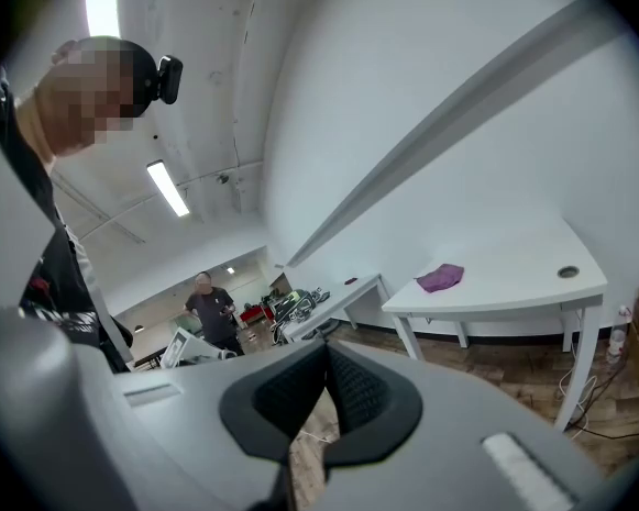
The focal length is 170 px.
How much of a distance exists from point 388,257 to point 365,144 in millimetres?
875

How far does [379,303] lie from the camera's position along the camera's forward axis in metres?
1.597

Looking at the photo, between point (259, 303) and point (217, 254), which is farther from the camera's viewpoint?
point (259, 303)

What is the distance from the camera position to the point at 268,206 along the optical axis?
294.3 cm

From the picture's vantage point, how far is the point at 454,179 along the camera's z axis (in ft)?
2.268

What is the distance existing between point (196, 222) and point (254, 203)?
136.3 cm

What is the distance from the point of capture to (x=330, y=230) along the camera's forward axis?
6.163 ft

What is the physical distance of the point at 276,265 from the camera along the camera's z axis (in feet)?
11.801

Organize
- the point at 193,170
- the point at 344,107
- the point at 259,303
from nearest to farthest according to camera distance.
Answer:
1. the point at 344,107
2. the point at 193,170
3. the point at 259,303

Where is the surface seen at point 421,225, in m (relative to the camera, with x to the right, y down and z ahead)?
(0.671, -0.199, 0.972)

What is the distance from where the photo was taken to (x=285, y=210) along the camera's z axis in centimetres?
237.1

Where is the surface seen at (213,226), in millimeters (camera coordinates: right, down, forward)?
(-2310, -631, 3286)

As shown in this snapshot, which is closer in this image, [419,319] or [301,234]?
[419,319]

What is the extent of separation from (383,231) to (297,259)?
6.685ft

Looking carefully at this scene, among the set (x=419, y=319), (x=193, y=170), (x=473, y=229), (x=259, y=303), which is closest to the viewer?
(x=473, y=229)

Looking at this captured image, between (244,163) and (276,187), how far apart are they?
70.0 centimetres

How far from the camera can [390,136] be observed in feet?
2.508

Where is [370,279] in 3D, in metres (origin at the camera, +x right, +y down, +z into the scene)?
(0.455, 0.218, 1.438)

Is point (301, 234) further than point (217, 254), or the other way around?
point (217, 254)

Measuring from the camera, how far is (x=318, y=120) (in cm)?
115.4

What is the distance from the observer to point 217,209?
3230 mm

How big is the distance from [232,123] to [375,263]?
2.395m

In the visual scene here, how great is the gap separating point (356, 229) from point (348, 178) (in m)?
0.500
